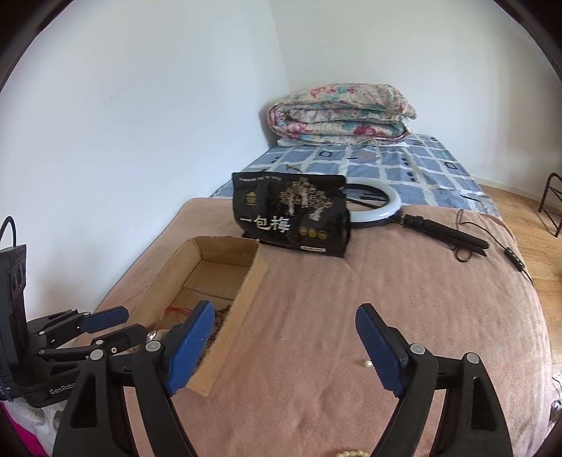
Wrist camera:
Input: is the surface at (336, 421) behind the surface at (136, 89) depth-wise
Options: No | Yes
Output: No
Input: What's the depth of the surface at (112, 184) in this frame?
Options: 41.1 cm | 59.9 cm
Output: 41.1 cm
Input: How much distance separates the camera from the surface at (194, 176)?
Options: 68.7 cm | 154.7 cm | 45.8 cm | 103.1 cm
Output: 68.7 cm
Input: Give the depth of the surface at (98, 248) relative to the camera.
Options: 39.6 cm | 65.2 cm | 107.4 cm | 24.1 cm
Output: 39.6 cm
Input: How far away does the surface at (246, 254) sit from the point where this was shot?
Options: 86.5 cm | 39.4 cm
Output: 39.4 cm
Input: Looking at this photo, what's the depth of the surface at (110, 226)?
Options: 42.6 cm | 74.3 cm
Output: 42.6 cm
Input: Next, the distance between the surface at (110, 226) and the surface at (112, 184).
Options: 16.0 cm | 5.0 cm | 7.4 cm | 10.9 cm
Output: 10.9 cm
